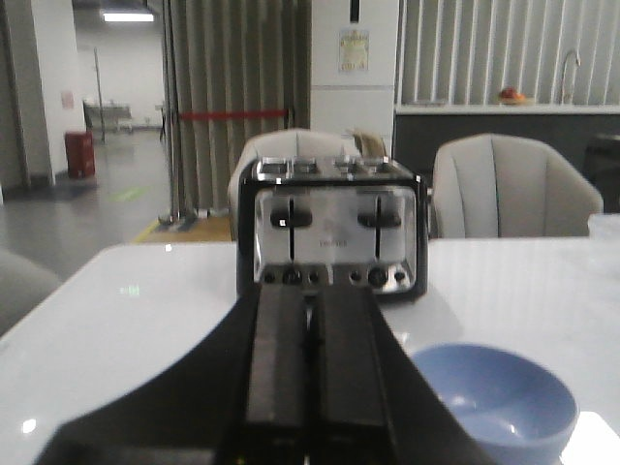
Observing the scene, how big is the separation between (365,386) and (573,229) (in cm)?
143.5

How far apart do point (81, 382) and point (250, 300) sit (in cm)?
45.8

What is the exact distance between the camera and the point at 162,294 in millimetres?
695

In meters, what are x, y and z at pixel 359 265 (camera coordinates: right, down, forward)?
(0.066, 0.074, 0.636)

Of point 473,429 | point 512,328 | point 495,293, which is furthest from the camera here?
point 495,293

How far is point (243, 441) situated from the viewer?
0.07 m

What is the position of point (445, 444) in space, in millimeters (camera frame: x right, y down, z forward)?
(19, 33, 68)

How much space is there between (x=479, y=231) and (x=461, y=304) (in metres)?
0.78

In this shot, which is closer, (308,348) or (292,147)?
(308,348)

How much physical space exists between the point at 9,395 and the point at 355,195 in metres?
0.43

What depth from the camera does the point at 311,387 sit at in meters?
0.09

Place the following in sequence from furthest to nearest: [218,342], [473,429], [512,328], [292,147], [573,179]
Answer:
[292,147] → [573,179] → [512,328] → [473,429] → [218,342]

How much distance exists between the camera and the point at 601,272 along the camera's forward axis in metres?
0.78

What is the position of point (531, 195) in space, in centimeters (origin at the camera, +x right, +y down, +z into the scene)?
(64.3, -4.6, 139.5)

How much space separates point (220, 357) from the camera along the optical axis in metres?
0.08

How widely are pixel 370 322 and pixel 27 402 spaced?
1.551 ft

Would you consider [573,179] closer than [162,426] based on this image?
No

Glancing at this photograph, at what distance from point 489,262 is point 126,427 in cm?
83.4

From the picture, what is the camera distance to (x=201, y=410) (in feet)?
0.22

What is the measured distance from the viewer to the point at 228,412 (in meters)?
0.07

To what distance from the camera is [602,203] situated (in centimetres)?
130.3

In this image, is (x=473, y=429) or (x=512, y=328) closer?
(x=473, y=429)

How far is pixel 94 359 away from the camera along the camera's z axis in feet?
1.71
